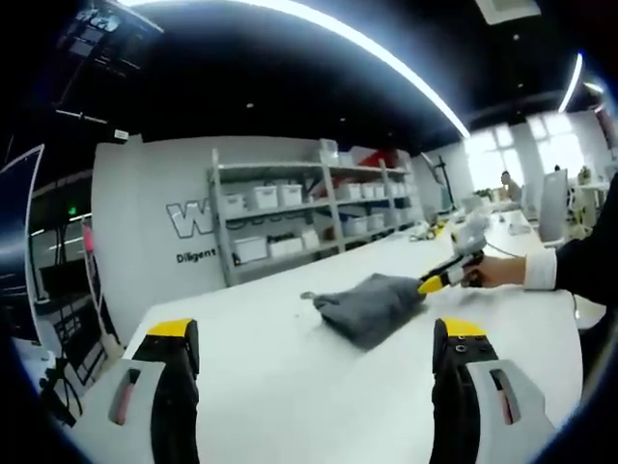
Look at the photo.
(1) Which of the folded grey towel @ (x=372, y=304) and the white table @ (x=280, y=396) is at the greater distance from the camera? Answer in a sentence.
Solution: Of the folded grey towel @ (x=372, y=304) and the white table @ (x=280, y=396), the one farther from the camera is the folded grey towel.
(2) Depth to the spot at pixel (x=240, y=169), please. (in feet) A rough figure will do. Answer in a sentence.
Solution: From the lens, the spot at pixel (x=240, y=169) is about 7 ft away.
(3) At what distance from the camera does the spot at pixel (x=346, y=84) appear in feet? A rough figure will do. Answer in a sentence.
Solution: Relative to the camera, the spot at pixel (x=346, y=84) sits at a depth of 8 ft.
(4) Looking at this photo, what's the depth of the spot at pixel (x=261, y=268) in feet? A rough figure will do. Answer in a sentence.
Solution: The spot at pixel (x=261, y=268) lies at roughly 9 ft from the camera.
